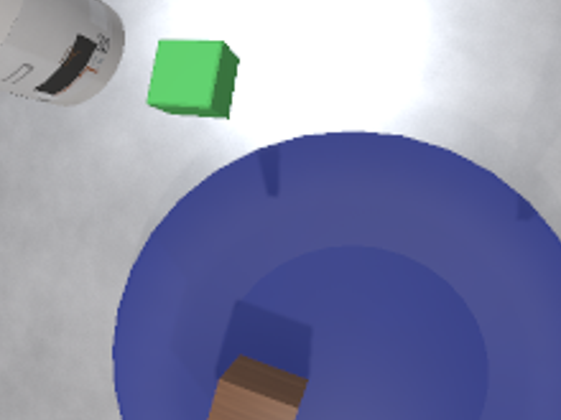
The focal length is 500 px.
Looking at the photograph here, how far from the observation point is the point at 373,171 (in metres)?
0.216

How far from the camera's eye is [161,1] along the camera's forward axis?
0.253 m

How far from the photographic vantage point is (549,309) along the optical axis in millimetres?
202

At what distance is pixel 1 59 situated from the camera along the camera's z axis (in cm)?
17.9
